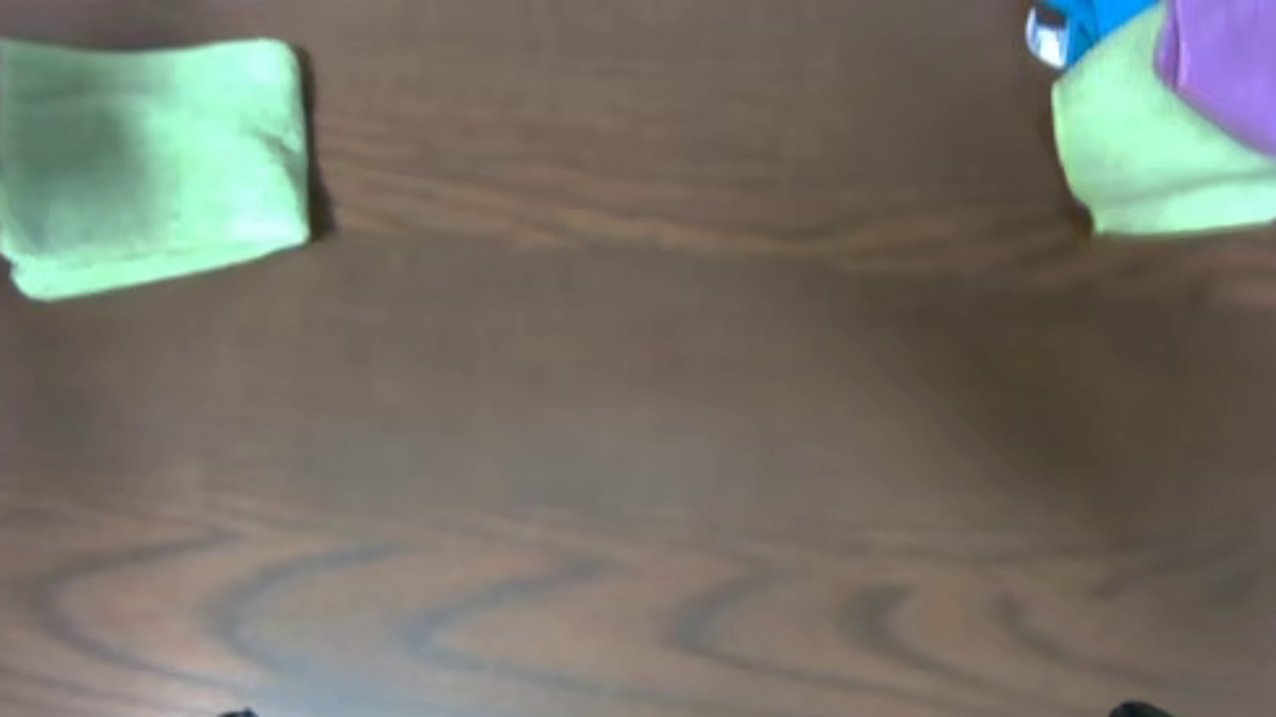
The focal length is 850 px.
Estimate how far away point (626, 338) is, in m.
0.471
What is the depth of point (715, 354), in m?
0.470
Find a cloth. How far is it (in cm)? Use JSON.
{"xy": [139, 158], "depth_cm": 44.3}
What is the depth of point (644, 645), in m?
0.432
